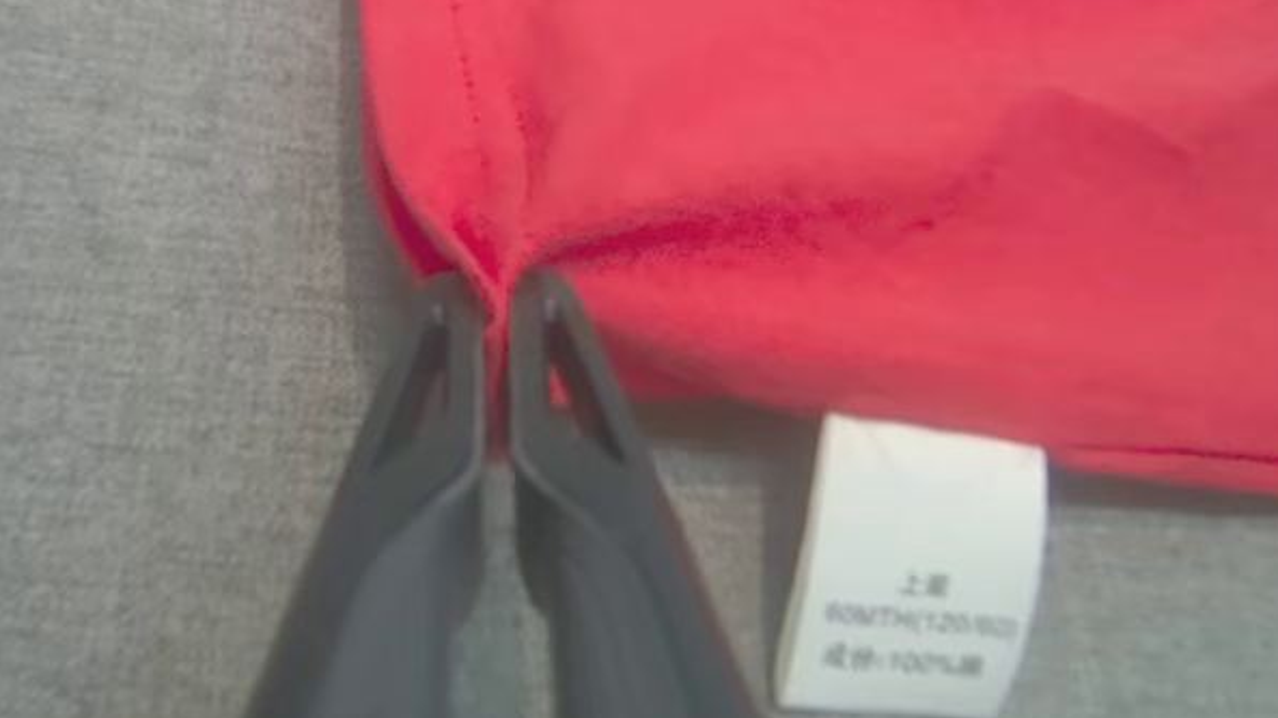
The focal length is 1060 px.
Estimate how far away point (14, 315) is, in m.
0.116
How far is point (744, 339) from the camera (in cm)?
12.1
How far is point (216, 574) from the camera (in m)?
0.108
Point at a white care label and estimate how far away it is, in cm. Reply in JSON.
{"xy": [914, 570], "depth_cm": 11.4}
